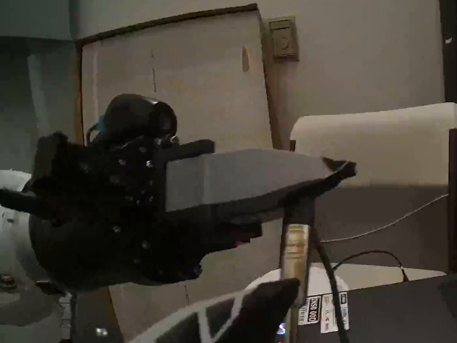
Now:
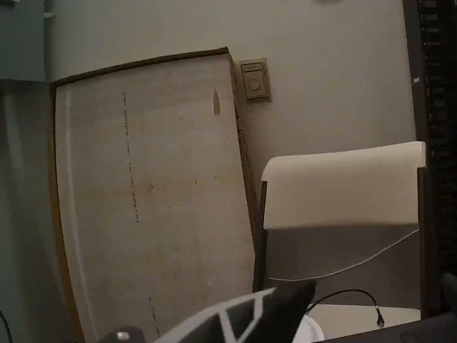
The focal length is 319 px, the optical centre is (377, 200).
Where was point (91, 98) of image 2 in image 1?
[118, 55]
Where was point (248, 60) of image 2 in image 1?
[277, 17]
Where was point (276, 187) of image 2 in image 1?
[304, 146]
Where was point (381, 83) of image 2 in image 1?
[412, 44]
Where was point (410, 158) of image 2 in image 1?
[442, 120]
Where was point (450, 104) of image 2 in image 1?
out of view
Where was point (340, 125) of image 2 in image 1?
[368, 86]
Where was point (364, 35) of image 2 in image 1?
out of view
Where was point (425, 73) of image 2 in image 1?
out of view
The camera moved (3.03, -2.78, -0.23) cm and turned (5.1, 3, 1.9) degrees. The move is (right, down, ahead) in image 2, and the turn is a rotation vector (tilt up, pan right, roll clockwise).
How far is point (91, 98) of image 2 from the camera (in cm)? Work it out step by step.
In image 1: (118, 55)
Lens distortion: too large to triangulate
Depth ≈ 83.3 cm
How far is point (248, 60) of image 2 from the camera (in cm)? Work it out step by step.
In image 1: (277, 17)
Lens distortion: too large to triangulate
Depth ≈ 100.8 cm
